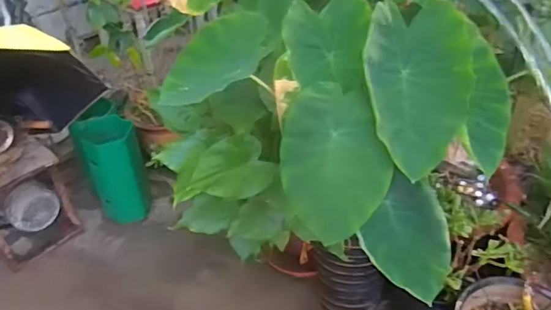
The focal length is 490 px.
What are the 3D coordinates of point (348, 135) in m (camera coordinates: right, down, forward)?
(0.120, -0.032, 0.796)

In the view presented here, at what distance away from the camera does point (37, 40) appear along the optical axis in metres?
1.195

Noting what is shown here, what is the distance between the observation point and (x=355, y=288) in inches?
57.54

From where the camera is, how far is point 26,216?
1.641 metres

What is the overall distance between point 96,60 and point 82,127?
58.1 centimetres

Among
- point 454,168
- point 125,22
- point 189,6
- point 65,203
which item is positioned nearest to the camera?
point 189,6

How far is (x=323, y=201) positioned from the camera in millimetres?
836

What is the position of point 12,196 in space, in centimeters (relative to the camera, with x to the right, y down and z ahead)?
(-90.8, 14.3, 167.9)

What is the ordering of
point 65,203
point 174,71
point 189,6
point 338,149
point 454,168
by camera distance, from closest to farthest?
point 338,149, point 174,71, point 189,6, point 454,168, point 65,203

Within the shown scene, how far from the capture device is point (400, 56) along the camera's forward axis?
860 millimetres

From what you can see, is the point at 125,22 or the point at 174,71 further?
the point at 125,22

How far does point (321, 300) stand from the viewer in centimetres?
156.6

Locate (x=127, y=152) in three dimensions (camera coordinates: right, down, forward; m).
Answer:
(-0.529, -0.008, 1.734)

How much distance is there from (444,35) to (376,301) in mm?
958

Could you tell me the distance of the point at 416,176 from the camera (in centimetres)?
78.0

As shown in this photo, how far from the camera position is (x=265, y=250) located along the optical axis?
167.5 centimetres

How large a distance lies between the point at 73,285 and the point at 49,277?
0.115 m

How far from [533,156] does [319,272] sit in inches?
32.46

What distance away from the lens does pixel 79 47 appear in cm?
200.7

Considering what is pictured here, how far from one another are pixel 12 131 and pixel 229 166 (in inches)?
32.68

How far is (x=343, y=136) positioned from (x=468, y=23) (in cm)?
29.1

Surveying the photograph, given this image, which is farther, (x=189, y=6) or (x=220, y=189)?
(x=189, y=6)

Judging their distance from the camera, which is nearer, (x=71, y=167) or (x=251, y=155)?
(x=251, y=155)
